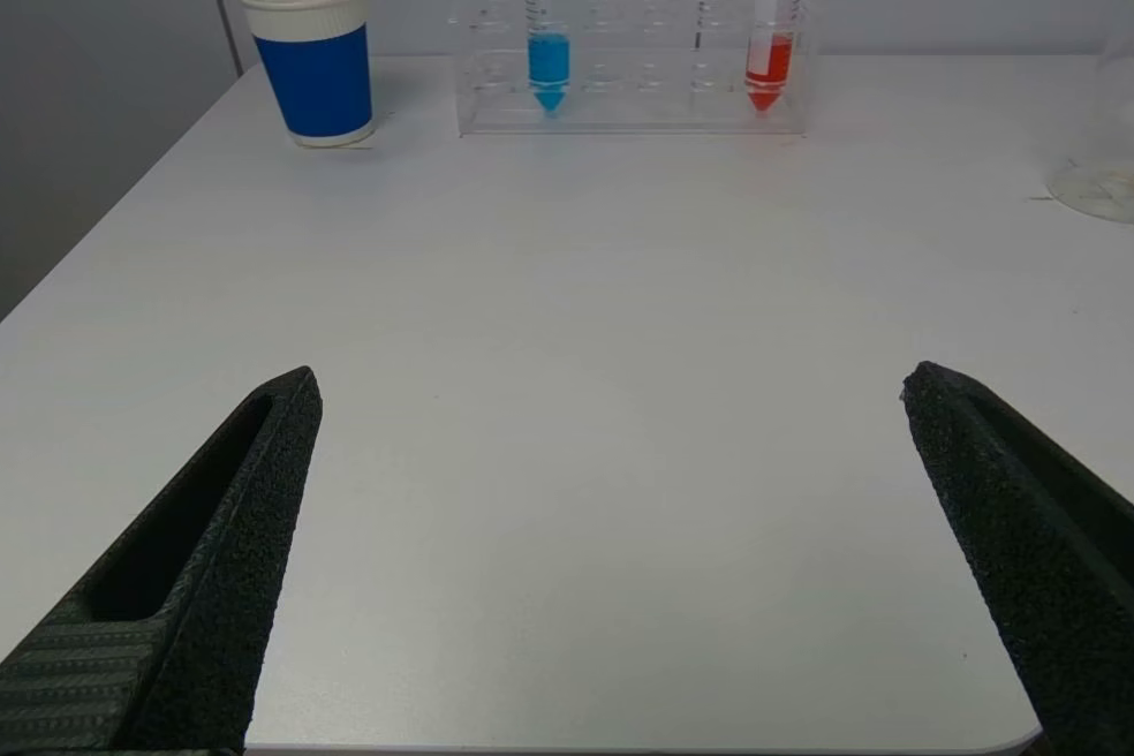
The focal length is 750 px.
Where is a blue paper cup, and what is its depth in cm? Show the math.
Pixel: (317, 119)
Endpoints: (268, 74), (368, 68)
Size in the image = sqrt((368 - 268)**2 + (74 - 68)**2) = 100 px
Actual size ~ 6.4 cm
Distance = focal length * actual size / size in the image = 750 * 6.4 / 100 = 48.0 cm
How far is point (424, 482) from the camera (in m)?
0.283
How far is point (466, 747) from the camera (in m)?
0.209
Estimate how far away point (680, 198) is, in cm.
45.0
